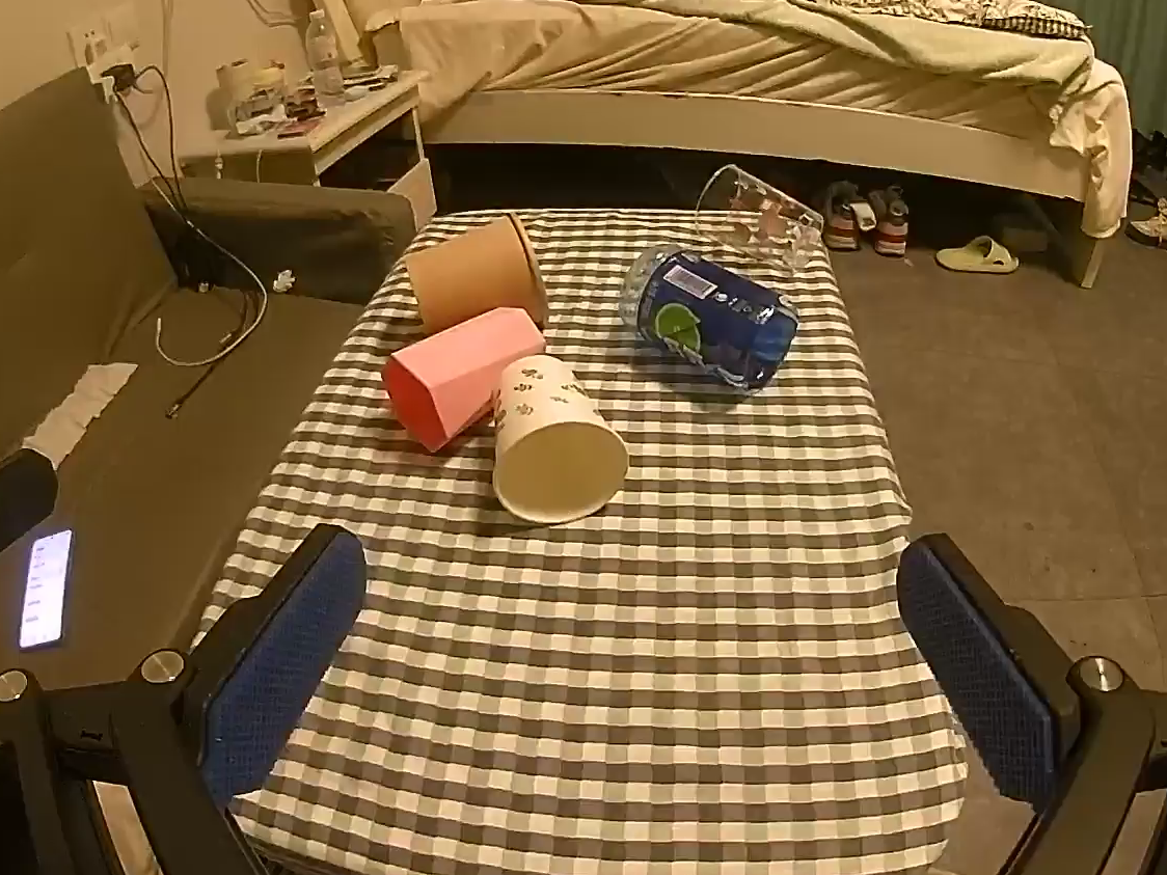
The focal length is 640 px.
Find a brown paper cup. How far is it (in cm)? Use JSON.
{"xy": [476, 272], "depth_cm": 43.1}
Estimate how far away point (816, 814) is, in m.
0.215
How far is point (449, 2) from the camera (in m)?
1.458
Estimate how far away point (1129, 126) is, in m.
1.171
